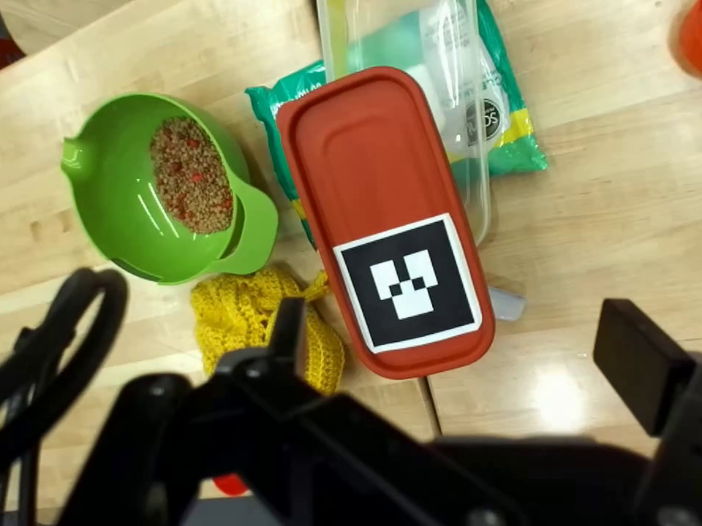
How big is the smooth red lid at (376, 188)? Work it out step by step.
True size ≈ 23.5 cm
Opposite edges: (339, 79), (440, 371)
Size in the image = √((440 - 339)² + (371 - 79)²) = 309 px
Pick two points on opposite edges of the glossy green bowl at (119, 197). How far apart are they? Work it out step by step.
True size ≈ 19.0 cm
Opposite edges: (108, 101), (213, 272)
Size in the image = √((213 - 108)² + (272 - 101)²) = 201 px
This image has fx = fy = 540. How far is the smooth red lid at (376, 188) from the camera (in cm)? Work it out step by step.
Distance from the camera = focal length × true size / size in the image = 540 × 23.5 / 309 = 41.1 cm
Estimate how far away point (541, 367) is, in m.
0.521
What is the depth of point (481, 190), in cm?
43.9
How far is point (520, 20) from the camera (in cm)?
45.7
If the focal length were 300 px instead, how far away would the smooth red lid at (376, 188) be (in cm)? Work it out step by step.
Distance from the camera = focal length × true size / size in the image = 300 × 23.5 / 309 = 22.8 cm
